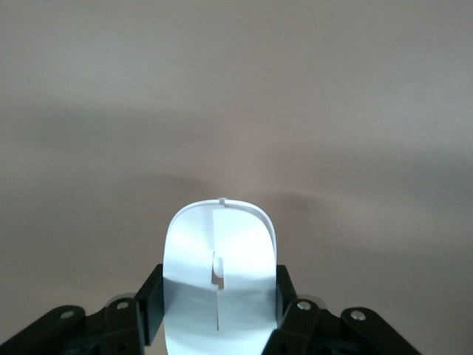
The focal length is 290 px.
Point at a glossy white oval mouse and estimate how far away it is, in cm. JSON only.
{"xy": [219, 268], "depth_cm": 13.0}
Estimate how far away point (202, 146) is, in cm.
20.7
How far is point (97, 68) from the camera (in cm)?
20.6
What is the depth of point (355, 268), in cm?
21.1
